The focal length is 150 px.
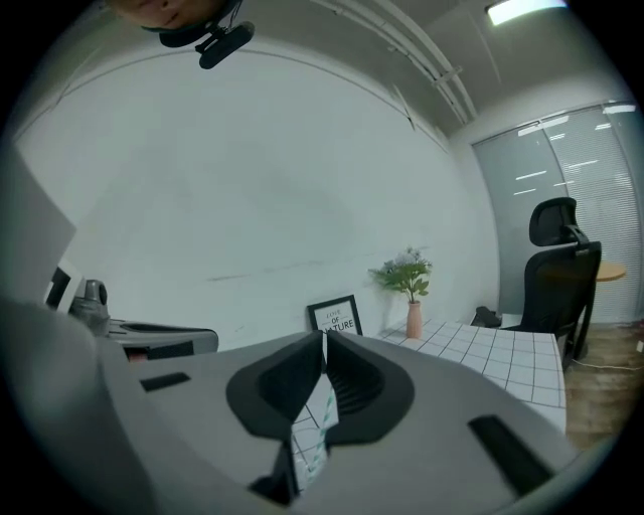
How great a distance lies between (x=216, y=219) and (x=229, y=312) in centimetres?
23.8

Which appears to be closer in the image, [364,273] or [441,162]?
[364,273]

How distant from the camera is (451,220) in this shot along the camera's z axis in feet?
3.47

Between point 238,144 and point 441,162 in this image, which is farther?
point 441,162

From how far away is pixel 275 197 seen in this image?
412mm

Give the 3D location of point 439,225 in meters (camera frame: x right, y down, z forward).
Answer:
(0.806, -0.218, 0.907)

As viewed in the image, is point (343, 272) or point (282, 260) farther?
point (343, 272)

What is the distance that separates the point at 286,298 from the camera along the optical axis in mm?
407

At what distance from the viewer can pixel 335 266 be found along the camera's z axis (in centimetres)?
48.7

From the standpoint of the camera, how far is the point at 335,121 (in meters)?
0.55

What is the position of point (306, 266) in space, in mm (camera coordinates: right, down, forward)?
(-52, 27, 442)

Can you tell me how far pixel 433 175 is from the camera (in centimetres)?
97.5

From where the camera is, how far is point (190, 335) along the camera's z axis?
110mm

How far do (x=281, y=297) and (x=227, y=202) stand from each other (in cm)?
29.3

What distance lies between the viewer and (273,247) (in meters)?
0.40

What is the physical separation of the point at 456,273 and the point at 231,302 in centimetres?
151.0

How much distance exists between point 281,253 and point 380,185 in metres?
0.54
